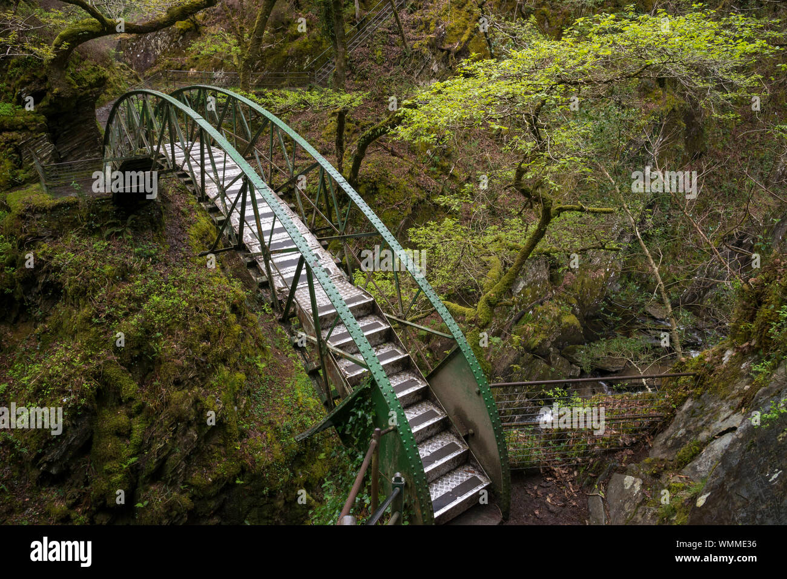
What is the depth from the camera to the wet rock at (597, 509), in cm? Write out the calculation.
Edges: (595, 494), (597, 525)
Physical size across the line of sight ≈ 37.7 cm
Apparent size = √((597 − 595)² + (525 − 494)²) = 31 px
Focal length ≈ 440 px
Depth = focal length × physical size / apparent size = 440 × 37.7 / 31 = 535.1 cm
